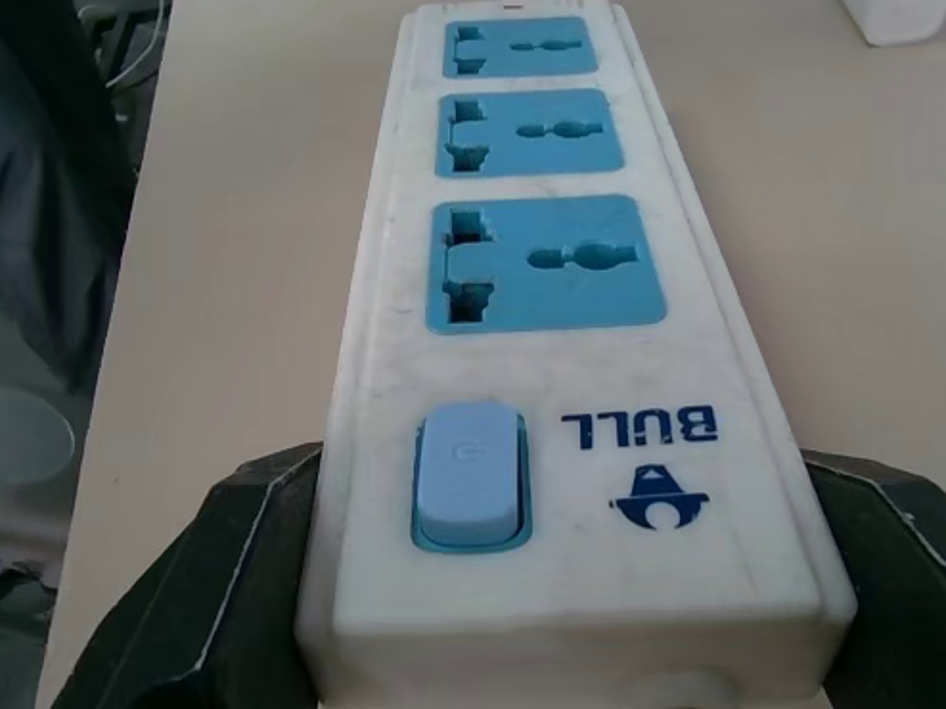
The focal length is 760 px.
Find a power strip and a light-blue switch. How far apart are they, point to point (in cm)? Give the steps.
Power strip: pixel (569, 547), depth ≈ 7.5 cm
Light-blue switch: pixel (468, 483), depth ≈ 7.8 cm
Difference in the image plane ≈ 1.2 cm
Depth difference = 7.8 - 7.5 = 0.3 cm
Straight-line distance = √(difference in the image plane² + depth difference²) = √(1.2² + 0.3²) = 1.2 cm
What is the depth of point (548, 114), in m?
0.141
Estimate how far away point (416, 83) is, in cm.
15.4
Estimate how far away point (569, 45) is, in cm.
16.5
